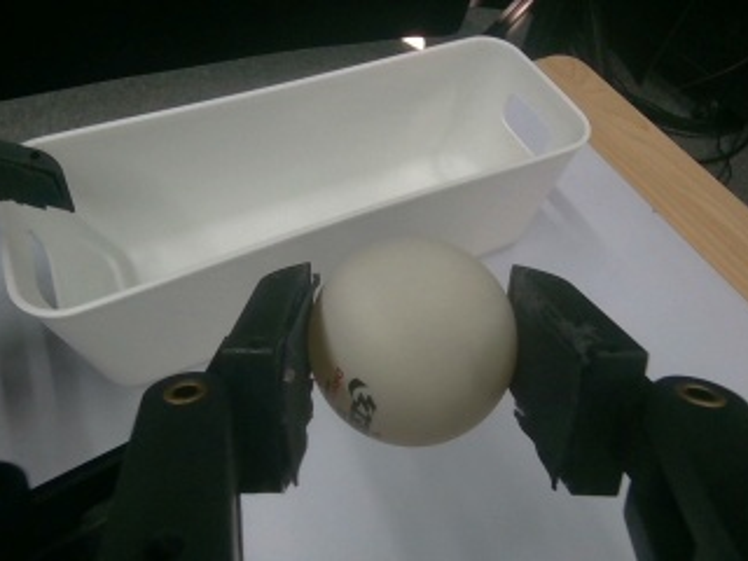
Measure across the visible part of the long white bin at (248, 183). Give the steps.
True size ≈ 25.9 cm
Opposite edges: (8, 280), (577, 147)
Size in the image = √((577 - 8)² + (280 - 147)²) = 584 px
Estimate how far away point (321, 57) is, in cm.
142.6
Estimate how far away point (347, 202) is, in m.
0.347
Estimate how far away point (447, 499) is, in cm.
25.0
